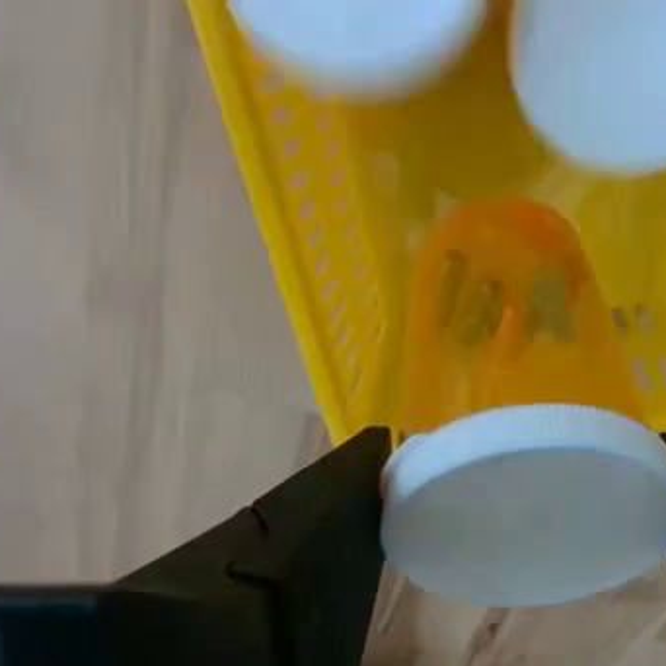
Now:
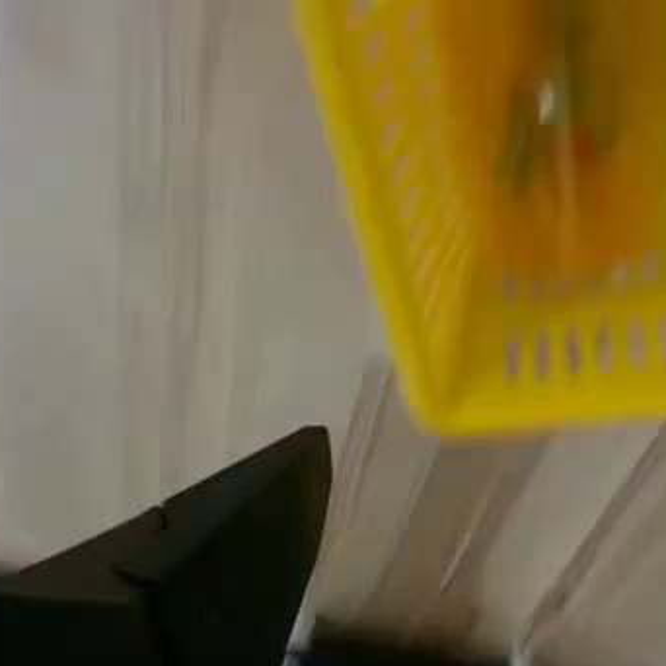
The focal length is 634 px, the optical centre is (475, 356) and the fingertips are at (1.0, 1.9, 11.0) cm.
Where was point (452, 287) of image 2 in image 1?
[371, 350]
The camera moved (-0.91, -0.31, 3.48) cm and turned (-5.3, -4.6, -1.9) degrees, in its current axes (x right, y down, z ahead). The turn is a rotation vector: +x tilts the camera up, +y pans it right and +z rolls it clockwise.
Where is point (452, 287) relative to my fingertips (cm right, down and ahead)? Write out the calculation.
Match in image 1: (371, 350)
Lens distortion: small
With the camera's turn undone = (371, 350) rotated by (5.3, 4.6, 1.9) degrees = (424, 289)
Parallax in x = 424 - 452 = -28 px
Pixels from centre = 424 - 475 = -51 px
Depth = (focal length · move right - pixels from centre · move ahead) / parallax = (634 · (-0.91) - (-51) · 3.48) / (-28) = (-576.94 - (-177.48)) / (-28) = -399.46 / (-28) = 14.3 cm
Right of the camera = (x - centre x) · depth / focal length = (452 - 475) · 14.3 / 634 = -0.5 cm
Down from the camera = (y - centre y) · depth / focal length = (287 - 356) · 14.3 / 634 = -1.6 cm
From the fingertips = (right, down, depth) - fingertips = (-0.5, -1.6, 14.3) - (1.0, 1.9, 11.0) = (-1.5, -3.5, 3.3) cm
Between the fingers? no
